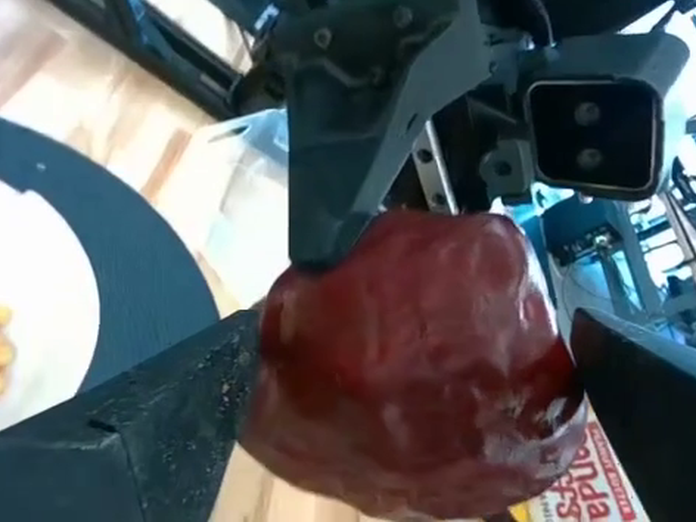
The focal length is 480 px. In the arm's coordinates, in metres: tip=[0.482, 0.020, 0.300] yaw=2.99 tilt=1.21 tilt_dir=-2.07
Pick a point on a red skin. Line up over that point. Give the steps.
Red skin: at (413, 367)
Going straight down, the gripper lands at: (426, 336)
Error right in the picture ≈ -0.012 m
Error up in the picture ≈ -0.015 m
Picture right, in the arm's axes = (cos(yaw), sin(yaw)) = (cos(2.99), sin(2.99)) = (-0.989, 0.151)
Picture up, in the arm's axes = (-sin(yaw), cos(yaw)) = (-0.151, -0.989)
Move = error right × picture right + error up × picture up = -0.012 × (-0.989, 0.151) + (-0.015) × (-0.151, -0.989) = (0.014, 0.013) m
New position = tip + move = (0.482, 0.020) + (0.014, 0.013) = (0.496, 0.033) m
Length of the move = √(0.014² + 0.013²) = 0.019 m
Already lined up (within 0.02 m)? 0.019 < 0.02, so yes
